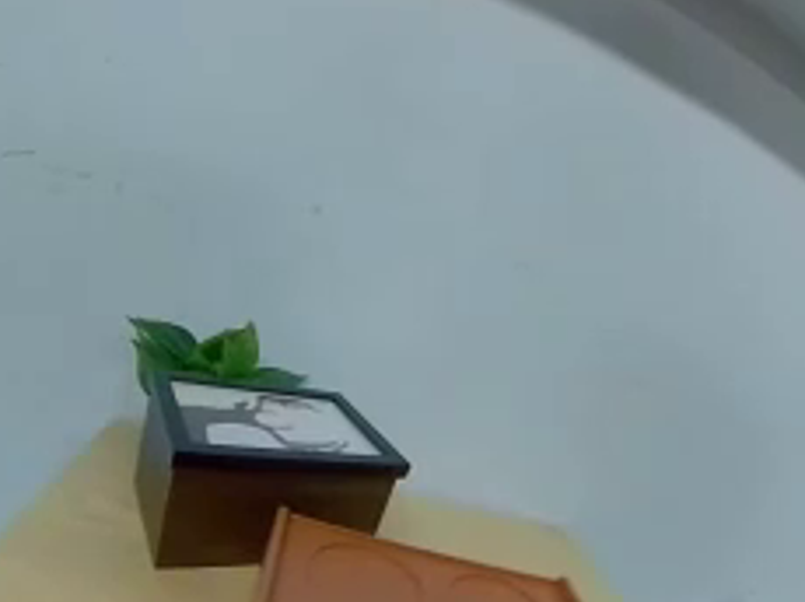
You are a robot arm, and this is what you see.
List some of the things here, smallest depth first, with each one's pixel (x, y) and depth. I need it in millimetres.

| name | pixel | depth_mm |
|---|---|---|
| dark wooden box | [201, 505] | 380 |
| green potted plant | [232, 355] | 552 |

